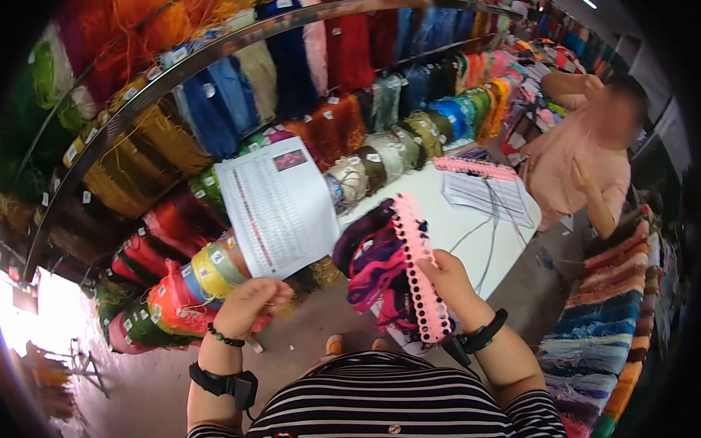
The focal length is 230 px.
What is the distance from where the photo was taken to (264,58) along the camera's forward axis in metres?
0.321

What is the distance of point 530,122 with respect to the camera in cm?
143.0

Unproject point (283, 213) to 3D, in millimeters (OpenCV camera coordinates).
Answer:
(-130, -11, 442)

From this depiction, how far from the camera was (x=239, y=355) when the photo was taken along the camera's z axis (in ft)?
0.976

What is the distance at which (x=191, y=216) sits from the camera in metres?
0.478

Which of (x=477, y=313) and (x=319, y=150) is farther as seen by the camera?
(x=319, y=150)

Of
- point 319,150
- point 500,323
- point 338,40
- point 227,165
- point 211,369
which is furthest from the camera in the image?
point 319,150

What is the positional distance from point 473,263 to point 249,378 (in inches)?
20.54

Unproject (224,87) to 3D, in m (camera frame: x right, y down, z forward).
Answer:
(-0.219, -0.235, 0.318)

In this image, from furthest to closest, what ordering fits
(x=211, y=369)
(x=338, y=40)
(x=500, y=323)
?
1. (x=338, y=40)
2. (x=500, y=323)
3. (x=211, y=369)

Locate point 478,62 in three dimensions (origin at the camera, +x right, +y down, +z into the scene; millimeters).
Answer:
(584, -711, 754)

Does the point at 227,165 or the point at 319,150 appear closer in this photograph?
the point at 227,165

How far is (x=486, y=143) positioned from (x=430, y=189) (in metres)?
1.758

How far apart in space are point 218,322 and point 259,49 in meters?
0.450

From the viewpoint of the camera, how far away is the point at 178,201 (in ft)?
1.454

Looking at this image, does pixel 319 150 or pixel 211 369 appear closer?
pixel 211 369

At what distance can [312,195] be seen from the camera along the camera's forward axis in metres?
0.462

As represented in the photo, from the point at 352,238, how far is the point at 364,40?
46.0 cm

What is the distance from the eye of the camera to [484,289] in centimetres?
46.9

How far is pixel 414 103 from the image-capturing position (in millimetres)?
698

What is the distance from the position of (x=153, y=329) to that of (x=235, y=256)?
39.8cm

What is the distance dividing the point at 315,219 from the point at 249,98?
0.283m

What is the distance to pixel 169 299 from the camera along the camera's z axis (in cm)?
36.4
